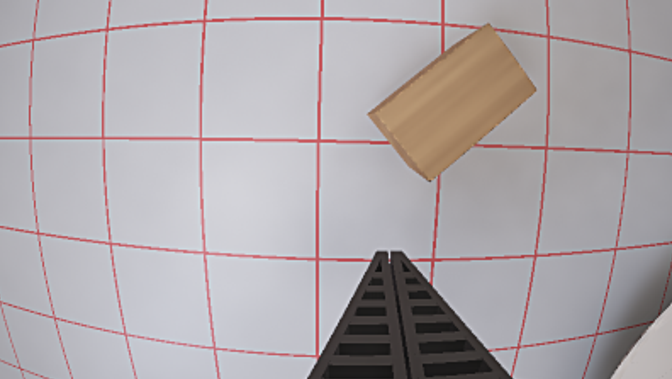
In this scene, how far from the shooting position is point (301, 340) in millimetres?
149

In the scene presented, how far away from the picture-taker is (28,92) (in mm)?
133

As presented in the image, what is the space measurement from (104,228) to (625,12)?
23.5 cm

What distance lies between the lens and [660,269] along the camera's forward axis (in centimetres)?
14.4

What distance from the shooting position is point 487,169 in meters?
0.14

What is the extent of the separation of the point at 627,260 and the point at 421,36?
13.4 centimetres

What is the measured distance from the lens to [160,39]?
0.13m

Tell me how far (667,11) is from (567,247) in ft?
0.39

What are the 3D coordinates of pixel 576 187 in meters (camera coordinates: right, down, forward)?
(0.095, 0.001, 0.137)

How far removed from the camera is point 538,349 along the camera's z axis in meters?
0.15

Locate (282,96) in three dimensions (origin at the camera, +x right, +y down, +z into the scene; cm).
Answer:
(-1.9, -3.2, 13.3)

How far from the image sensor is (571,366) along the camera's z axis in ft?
0.50

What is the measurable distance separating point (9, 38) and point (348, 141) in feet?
0.53

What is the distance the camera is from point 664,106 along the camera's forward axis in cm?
13.0
